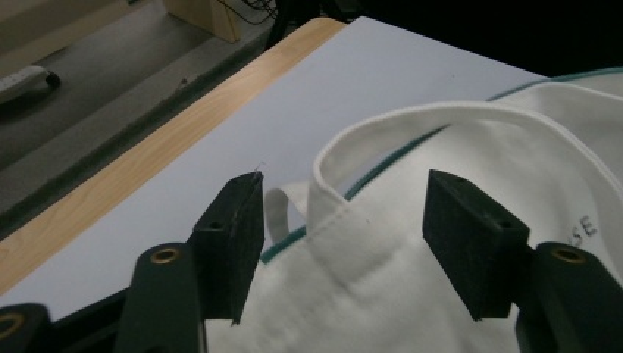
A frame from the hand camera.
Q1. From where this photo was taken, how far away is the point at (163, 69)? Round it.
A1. ~1.4 meters

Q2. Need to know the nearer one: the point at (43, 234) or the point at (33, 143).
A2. the point at (43, 234)

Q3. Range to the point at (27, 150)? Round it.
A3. ~1.2 meters

